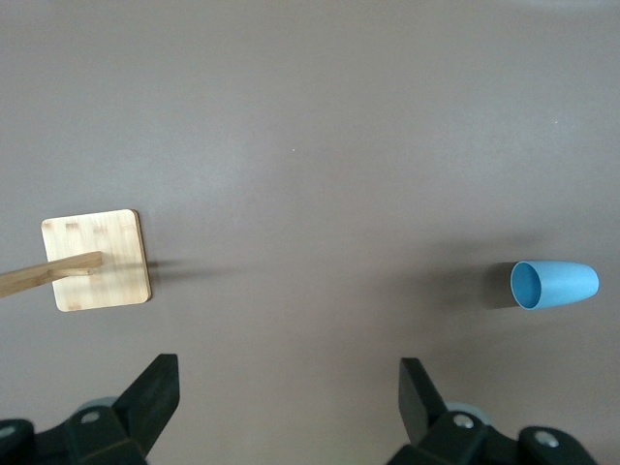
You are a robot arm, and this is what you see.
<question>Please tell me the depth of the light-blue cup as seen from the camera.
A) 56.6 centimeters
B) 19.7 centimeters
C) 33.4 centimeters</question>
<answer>A)</answer>
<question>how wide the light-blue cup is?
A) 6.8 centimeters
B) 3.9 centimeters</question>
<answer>A)</answer>
